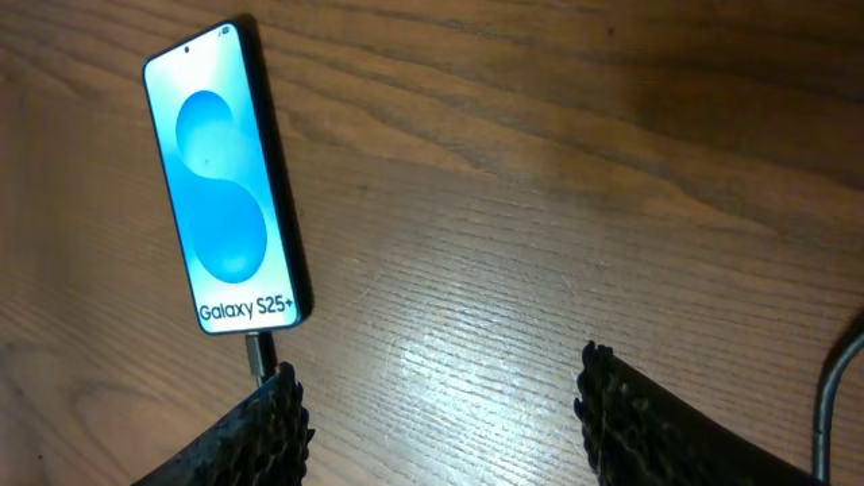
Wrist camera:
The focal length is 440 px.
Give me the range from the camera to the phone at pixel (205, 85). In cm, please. 22.0
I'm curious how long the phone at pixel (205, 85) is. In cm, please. 15.2
